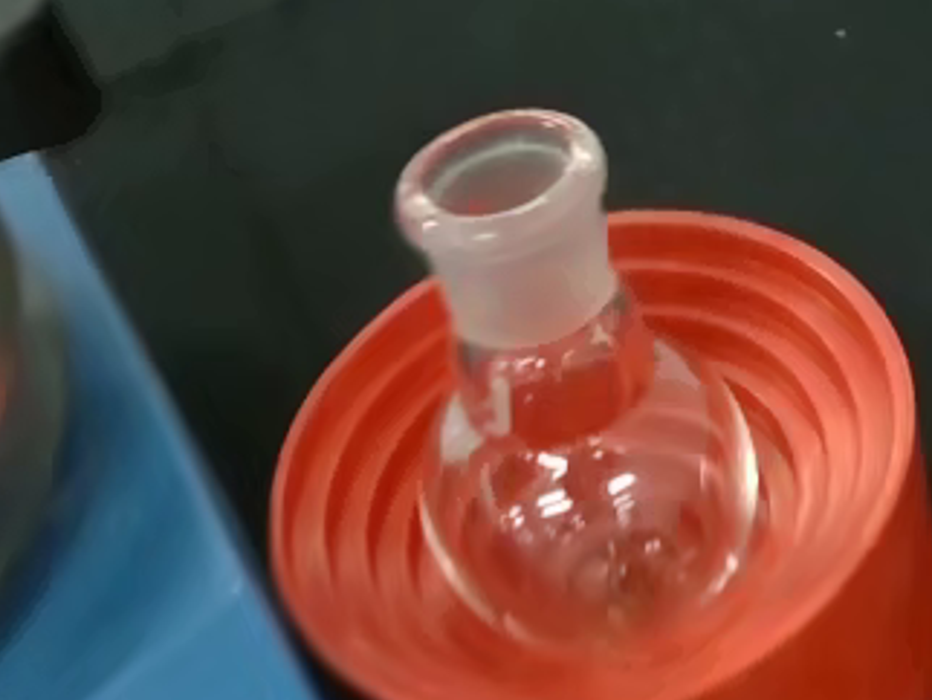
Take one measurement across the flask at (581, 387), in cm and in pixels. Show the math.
Real size ≈ 7.4 cm
Edges: (558, 113), (603, 646)
Size in the image = √((603 - 558)² + (646 - 113)²) = 535 px
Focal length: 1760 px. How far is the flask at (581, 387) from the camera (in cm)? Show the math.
Depth = focal length · real size / size in the image = 1760 · 7.4 / 535 = 24.3 cm
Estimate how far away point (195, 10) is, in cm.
44.5
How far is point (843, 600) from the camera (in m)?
0.224
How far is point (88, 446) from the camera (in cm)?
26.9
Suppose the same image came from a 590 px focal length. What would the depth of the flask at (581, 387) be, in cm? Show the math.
Depth = focal length · real size / size in the image = 590 · 7.4 / 535 = 8.2 cm
